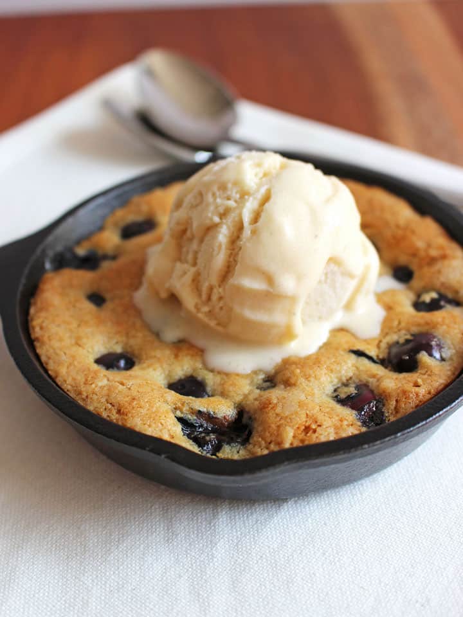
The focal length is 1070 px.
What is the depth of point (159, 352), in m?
0.285
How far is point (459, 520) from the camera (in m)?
0.268
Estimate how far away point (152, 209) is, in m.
0.332
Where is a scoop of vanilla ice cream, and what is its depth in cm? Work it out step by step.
Pixel: (264, 250)
Edge pixels: (156, 246), (378, 259)
Size in the image = sqrt((378 - 156)^2 + (259 - 246)^2) = 222 px
True size ≈ 5.9 cm
Distance = focal length * true size / size in the image = 1070 * 5.9 / 222 = 28.4 cm
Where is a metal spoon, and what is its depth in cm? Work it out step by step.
Pixel: (186, 100)
Edge pixels: (140, 56), (252, 148)
Size in the image = sqrt((252 - 140)^2 + (148 - 56)^2) = 145 px
True size ≈ 5.7 cm
Distance = focal length * true size / size in the image = 1070 * 5.7 / 145 = 42.1 cm
